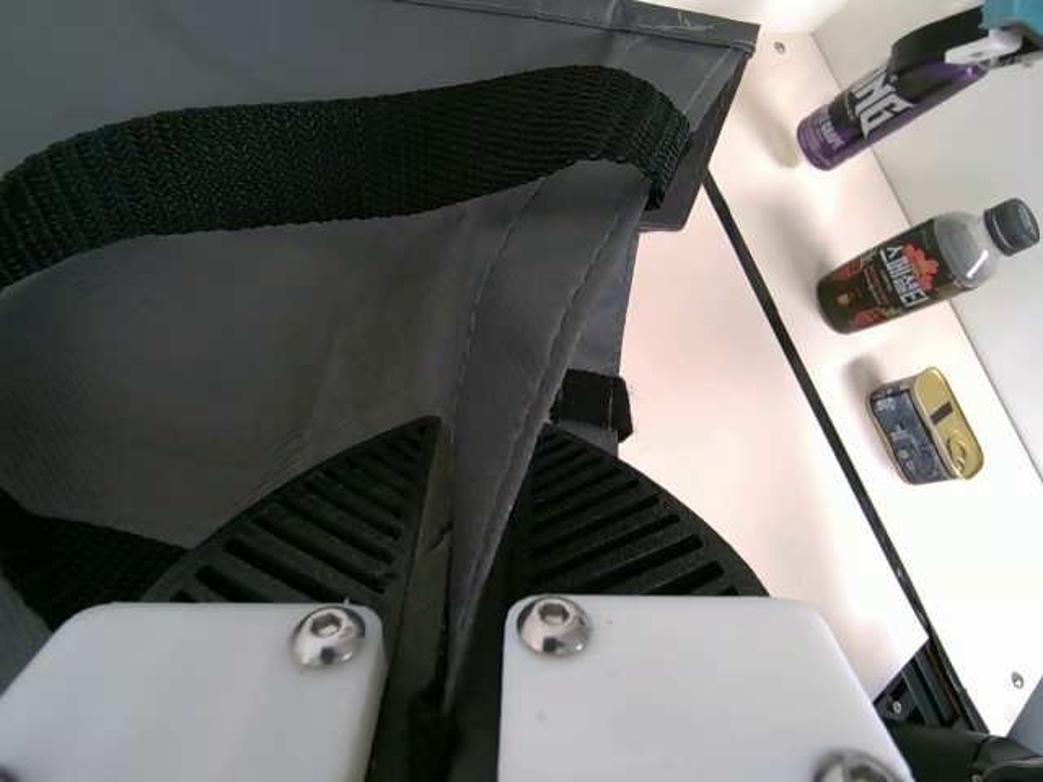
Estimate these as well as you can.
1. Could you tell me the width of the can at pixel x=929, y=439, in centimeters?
About 7.0 cm across.
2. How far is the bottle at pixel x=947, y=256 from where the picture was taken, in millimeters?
It's about 494 mm away.
